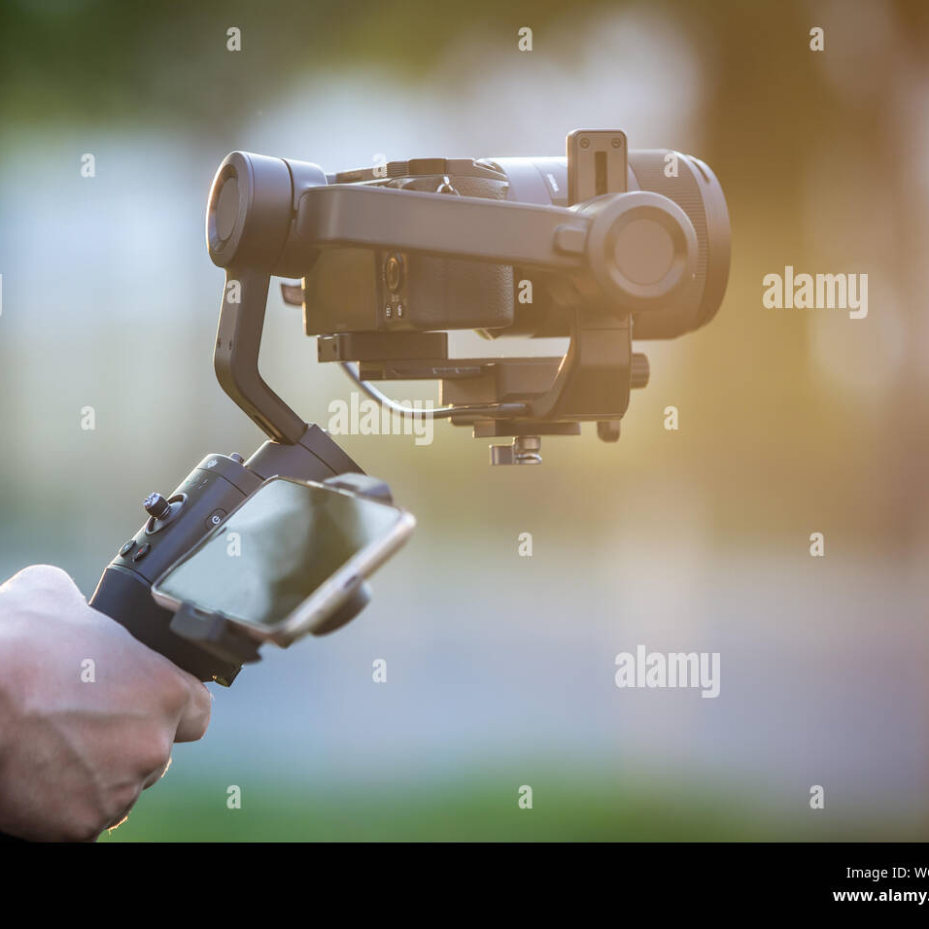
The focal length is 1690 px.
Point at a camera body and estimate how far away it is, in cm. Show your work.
Location: (499, 285)
Edges: (303, 285), (727, 223)
Span in pixels = √((727 - 303)² + (285 - 223)²) = 429 px
True span ≈ 17.0 cm
Depth = focal length · true span / span in pixels = 1690 · 17.0 / 429 = 67.0 cm
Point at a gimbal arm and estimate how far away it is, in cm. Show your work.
Location: (516, 235)
Edges: (296, 209), (695, 258)
Span in pixels = √((695 - 296)² + (258 - 209)²) = 402 px
True span ≈ 14.7 cm
Depth = focal length · true span / span in pixels = 1690 · 14.7 / 402 = 61.8 cm
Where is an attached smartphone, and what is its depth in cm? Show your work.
Location: (287, 559)
Edges: (157, 602), (410, 513)
Span in pixels = √((410 - 157)² + (602 - 513)²) = 268 px
True span ≈ 9.0 cm
Depth = focal length · true span / span in pixels = 1690 · 9.0 / 268 = 56.8 cm
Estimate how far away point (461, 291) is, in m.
0.653
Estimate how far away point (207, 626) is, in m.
0.559
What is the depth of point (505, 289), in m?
0.668
